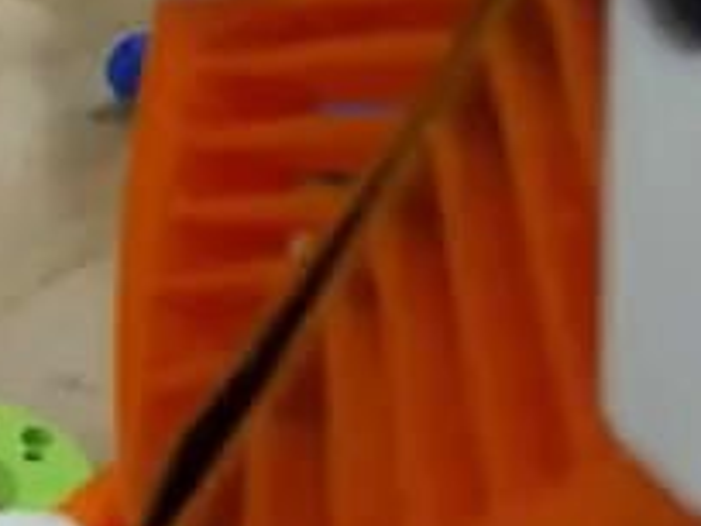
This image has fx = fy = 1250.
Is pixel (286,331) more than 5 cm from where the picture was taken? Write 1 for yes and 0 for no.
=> 1
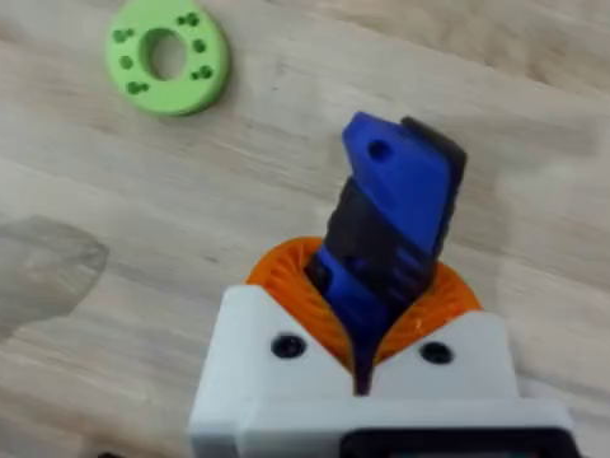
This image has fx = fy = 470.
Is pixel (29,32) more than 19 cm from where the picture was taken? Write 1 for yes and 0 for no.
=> 1
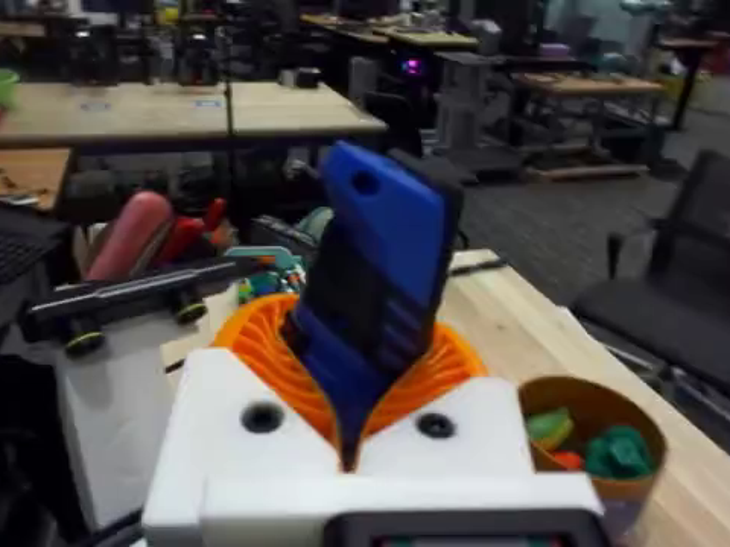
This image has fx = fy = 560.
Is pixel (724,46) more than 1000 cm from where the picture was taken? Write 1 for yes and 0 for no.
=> 0
